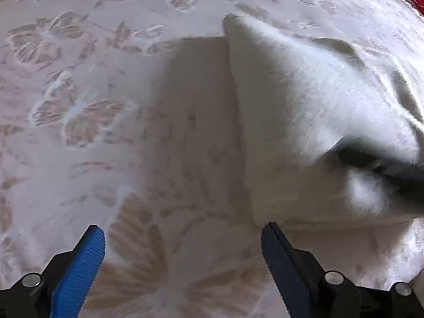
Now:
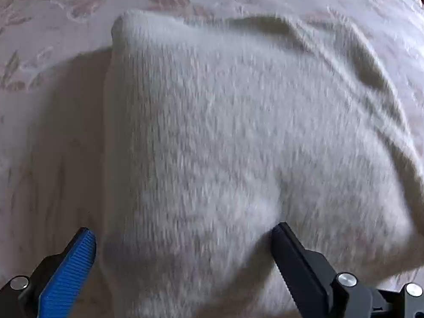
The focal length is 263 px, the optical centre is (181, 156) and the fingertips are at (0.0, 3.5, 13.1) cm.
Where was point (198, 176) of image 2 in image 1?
[321, 119]
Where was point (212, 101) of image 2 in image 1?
[320, 84]
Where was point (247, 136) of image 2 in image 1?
[341, 107]
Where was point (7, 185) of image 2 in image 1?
[137, 121]
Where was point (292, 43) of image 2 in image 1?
[356, 60]
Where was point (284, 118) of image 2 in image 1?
[358, 104]
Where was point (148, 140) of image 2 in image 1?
[287, 98]
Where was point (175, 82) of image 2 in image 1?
[298, 68]
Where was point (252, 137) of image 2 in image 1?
[343, 108]
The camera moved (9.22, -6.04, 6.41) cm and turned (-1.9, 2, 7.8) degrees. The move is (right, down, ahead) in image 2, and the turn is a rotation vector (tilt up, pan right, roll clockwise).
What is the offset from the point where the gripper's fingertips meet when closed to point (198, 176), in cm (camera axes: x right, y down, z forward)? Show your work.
In image 1: (321, 119)
Lens distortion: too large to triangulate
Depth ≈ 12.6 cm
Right of the camera = (x − centre x) × depth / focal length = (198 − 181) × 12.6 / 263 = 0.8 cm
Down from the camera = (y − centre y) × depth / focal length = (176 − 156) × 12.6 / 263 = 1.0 cm
From the fingertips = (right, down, depth) − fingertips = (0.8, 1.0, 12.6) − (0.0, 3.5, 13.1) = (0.8, -2.5, -0.5) cm
Between the fingers? no
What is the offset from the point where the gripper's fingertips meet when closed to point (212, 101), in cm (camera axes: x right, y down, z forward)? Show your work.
In image 1: (320, 84)
Lens distortion: too large to triangulate
Depth ≈ 14.8 cm
Right of the camera = (x − centre x) × depth / focal length = (212 − 181) × 14.8 / 263 = 1.7 cm
Down from the camera = (y − centre y) × depth / focal length = (101 − 156) × 14.8 / 263 = -3.1 cm
From the fingertips = (right, down, depth) − fingertips = (1.7, -3.1, 14.8) − (0.0, 3.5, 13.1) = (1.7, -6.6, 1.7) cm
Between the fingers? no
